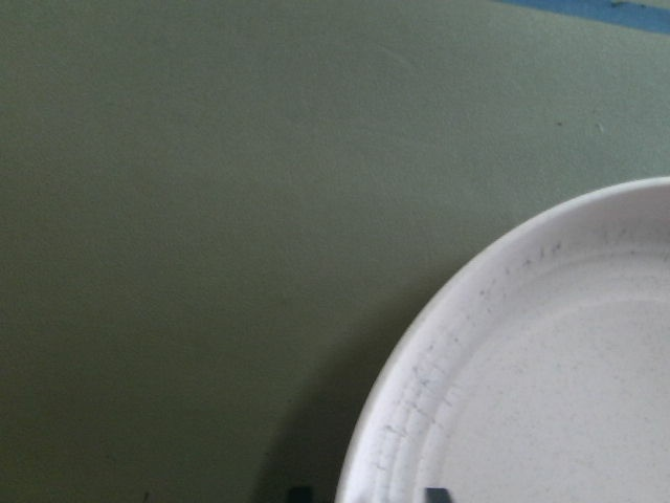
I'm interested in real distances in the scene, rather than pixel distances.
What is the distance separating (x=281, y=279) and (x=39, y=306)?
78mm

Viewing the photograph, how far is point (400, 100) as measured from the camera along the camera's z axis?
0.568 ft

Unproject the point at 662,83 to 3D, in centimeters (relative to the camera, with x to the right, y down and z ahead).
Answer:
(12.6, -6.6, 18.6)

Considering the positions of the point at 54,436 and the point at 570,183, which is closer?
the point at 54,436

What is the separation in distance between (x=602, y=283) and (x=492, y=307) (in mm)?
44

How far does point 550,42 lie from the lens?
7.12 inches

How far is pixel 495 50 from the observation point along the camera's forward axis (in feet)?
0.58

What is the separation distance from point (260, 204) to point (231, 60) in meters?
0.05

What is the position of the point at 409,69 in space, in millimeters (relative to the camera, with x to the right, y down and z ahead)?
(27, -66, 174)

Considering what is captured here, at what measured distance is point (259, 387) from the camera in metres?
0.16

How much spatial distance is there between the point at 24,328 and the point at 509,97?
0.18m

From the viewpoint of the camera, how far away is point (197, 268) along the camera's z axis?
0.533 ft

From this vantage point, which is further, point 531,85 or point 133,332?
point 531,85

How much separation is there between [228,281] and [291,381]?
40 millimetres

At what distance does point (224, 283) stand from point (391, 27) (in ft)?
0.35

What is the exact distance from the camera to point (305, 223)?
167 millimetres

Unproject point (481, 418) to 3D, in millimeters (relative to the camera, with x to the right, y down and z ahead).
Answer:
(48, 54, 160)

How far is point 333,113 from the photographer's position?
17.0 cm

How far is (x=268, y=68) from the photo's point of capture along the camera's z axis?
0.550 feet

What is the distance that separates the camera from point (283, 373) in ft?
0.54
